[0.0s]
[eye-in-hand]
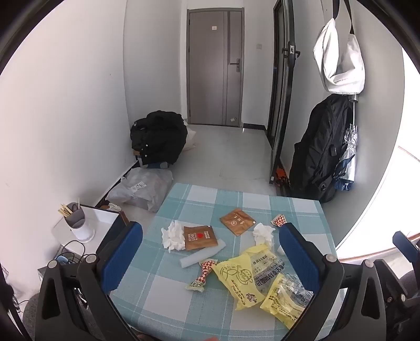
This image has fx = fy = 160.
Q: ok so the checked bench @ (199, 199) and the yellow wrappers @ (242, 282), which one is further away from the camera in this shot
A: the checked bench
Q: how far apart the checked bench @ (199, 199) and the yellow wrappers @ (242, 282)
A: about 25.1 centimetres
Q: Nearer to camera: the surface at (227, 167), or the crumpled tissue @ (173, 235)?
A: the crumpled tissue @ (173, 235)
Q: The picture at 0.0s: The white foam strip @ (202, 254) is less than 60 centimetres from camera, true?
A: yes
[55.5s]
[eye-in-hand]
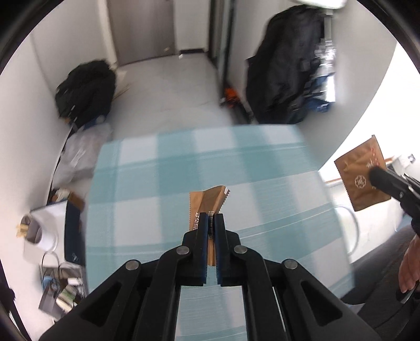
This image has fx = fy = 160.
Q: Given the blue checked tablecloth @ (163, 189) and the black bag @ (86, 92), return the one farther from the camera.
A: the black bag
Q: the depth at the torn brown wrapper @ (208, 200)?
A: about 12.9 centimetres
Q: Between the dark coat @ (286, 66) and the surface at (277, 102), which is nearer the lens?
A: the dark coat @ (286, 66)
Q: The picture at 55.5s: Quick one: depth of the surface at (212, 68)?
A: about 141.7 centimetres
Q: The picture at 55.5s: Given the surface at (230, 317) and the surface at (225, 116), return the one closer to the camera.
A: the surface at (230, 317)
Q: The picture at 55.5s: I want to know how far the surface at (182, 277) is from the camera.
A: about 6.6 centimetres
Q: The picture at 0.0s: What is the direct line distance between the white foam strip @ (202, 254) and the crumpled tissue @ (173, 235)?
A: about 6.7 centimetres
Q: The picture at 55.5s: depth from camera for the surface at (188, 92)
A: about 114.2 centimetres
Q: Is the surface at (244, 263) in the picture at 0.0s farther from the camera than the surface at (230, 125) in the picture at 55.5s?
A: no
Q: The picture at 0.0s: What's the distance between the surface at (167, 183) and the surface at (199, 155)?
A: about 61.1 centimetres
